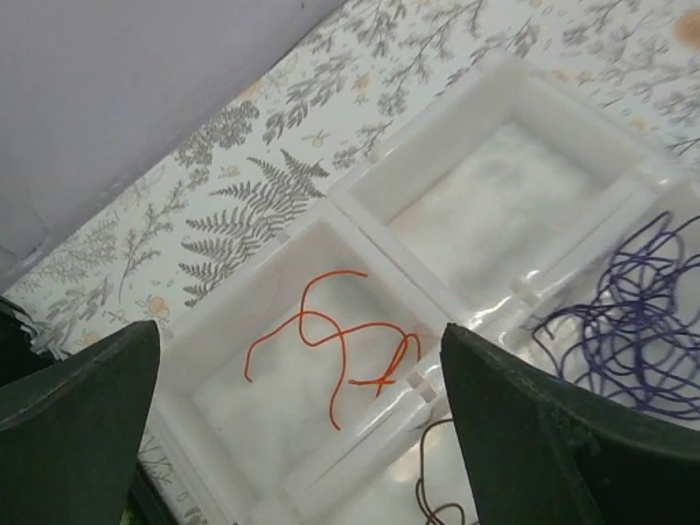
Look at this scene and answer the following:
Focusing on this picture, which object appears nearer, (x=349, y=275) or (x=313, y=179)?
(x=349, y=275)

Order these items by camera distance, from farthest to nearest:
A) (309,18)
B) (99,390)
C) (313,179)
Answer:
(309,18) → (313,179) → (99,390)

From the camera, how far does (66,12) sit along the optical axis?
0.34m

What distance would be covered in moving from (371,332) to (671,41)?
0.31 metres

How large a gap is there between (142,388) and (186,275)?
28.6 centimetres

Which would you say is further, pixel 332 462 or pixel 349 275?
pixel 349 275

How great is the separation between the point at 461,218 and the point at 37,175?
32.3cm

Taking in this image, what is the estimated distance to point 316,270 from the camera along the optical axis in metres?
0.35

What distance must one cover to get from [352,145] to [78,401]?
0.35m

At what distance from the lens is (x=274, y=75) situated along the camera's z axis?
18.30 inches

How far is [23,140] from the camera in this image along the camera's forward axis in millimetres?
371

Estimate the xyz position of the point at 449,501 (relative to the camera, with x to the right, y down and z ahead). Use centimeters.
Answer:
(5.8, 14.1, 31.9)

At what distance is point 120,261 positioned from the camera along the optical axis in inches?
16.61

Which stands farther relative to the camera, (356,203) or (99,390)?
(356,203)

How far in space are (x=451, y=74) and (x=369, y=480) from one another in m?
0.31

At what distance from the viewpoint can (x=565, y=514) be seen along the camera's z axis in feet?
0.27

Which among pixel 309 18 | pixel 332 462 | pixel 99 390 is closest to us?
pixel 99 390

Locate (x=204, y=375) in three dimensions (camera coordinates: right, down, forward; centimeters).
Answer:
(-9.9, 7.6, 35.5)

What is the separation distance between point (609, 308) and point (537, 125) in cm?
13.7

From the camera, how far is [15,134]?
0.36m

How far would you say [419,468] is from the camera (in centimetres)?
32.8

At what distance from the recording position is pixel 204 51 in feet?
1.41

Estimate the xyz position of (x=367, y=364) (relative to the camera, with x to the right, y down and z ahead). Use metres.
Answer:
(0.011, 0.068, 0.357)
